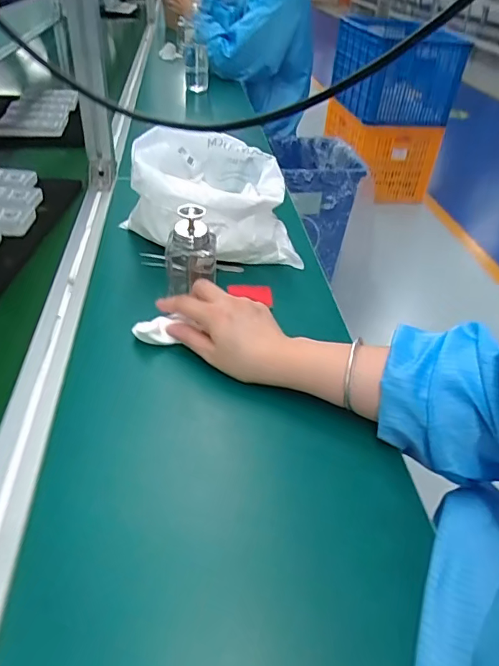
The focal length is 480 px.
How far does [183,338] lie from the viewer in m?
0.489

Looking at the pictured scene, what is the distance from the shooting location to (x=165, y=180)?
0.554m

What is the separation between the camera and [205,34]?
51.23 inches

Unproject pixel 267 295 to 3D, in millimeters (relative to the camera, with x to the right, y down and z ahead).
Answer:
(21, -45, 577)

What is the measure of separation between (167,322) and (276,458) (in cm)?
17.5

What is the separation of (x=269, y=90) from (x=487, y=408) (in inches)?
55.33

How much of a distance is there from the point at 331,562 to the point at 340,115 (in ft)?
7.980

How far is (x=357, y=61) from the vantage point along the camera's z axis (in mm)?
2469

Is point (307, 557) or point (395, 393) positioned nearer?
point (395, 393)

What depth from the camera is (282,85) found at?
1.543 metres

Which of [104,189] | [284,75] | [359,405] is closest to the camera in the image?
[359,405]

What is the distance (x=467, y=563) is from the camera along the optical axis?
33.3 centimetres

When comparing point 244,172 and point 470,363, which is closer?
point 470,363

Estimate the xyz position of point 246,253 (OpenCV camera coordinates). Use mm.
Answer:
(-4, -102, 625)

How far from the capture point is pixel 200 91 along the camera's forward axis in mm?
1297

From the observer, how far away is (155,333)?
49.2 cm

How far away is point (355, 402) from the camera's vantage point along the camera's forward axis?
1.431 feet

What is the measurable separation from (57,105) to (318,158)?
35.83 inches

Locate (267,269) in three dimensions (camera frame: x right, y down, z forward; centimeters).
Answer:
(2.3, -8.4, 64.1)

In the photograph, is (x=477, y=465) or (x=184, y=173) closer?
(x=477, y=465)

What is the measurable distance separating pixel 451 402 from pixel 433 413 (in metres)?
0.016

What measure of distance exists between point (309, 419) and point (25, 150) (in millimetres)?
780

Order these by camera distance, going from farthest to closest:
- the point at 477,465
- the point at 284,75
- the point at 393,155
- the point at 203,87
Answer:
the point at 393,155, the point at 284,75, the point at 203,87, the point at 477,465
